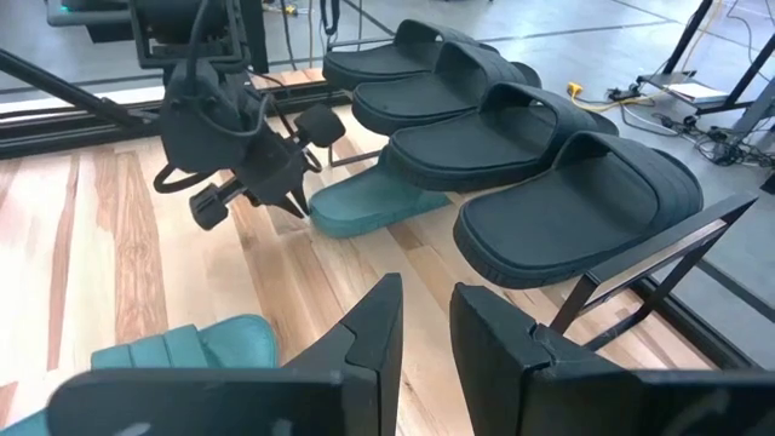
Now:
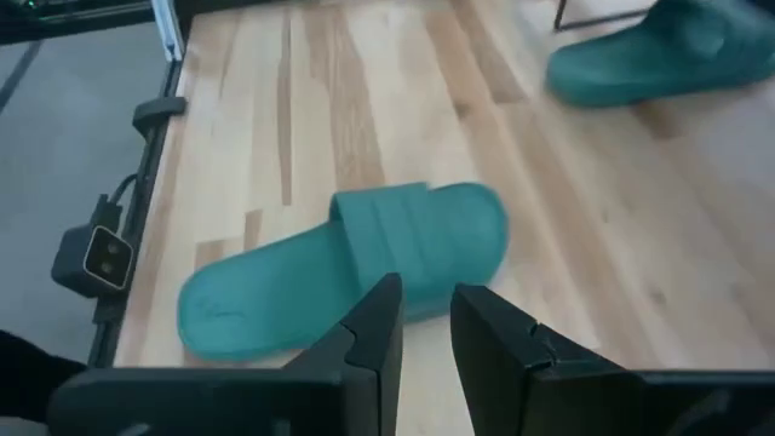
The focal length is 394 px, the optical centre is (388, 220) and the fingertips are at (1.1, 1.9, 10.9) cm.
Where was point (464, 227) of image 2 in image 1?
[237, 355]
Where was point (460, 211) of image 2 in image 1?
[236, 342]
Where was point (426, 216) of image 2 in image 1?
[191, 355]
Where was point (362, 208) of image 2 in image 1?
[119, 358]
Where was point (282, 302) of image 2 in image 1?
out of view
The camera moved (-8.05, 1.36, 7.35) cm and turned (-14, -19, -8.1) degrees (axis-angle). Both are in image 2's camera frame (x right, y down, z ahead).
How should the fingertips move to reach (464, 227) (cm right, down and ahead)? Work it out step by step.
Match in image 1: (237, 355)
Lens distortion: small
Corrected for the turn = (237, 355) rotated by (14, 19, 8.1) degrees = (369, 237)
Disparity in x = 369 − 464 = -95 px
Pixels from centre = 369 − 388 = -19 px
Depth = (focal length × move right − pixels from centre × move ahead) / disparity = (394 × (-8.05) − (-19) × 7.35) / (-95) = (-3171.7 − (-139.65)) / (-95) = -3032.05 / (-95) = 31.9 cm
Right of the camera = (x − centre x) × depth / focal length = (464 − 388) × 31.9 / 394 = 6.2 cm
Down from the camera = (y − centre y) × depth / focal length = (227 − 220) × 31.9 / 394 = 0.6 cm
From the fingertips = (right, down, depth) − fingertips = (6.2, 0.6, 31.9) − (1.1, 1.9, 10.9) = (5.1, -1.3, 21.0) cm
Between the fingers? no
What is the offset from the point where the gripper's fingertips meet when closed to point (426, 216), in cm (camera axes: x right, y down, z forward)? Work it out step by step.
Match in image 1: (191, 355)
Lens distortion: small
Corrected for the turn = (191, 355) rotated by (14, 19, 8.1) degrees = (333, 229)
Disparity in x = 333 − 426 = -93 px
Pixels from centre = 333 − 388 = -55 px
Depth = (focal length × move right − pixels from centre × move ahead) / disparity = (394 × (-8.05) − (-55) × 7.35) / (-93) = (-3171.7 − (-404.25)) / (-93) = -2767.45 / (-93) = 29.8 cm
Right of the camera = (x − centre x) × depth / focal length = (426 − 388) × 29.8 / 394 = 2.9 cm
Down from the camera = (y − centre y) × depth / focal length = (216 − 220) × 29.8 / 394 = -0.3 cm
From the fingertips = (right, down, depth) − fingertips = (2.9, -0.3, 29.8) − (1.1, 1.9, 10.9) = (1.8, -2.2, 18.9) cm
Between the fingers? no
